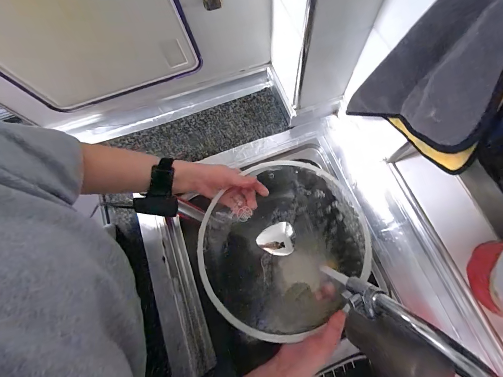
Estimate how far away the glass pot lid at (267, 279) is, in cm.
44.7
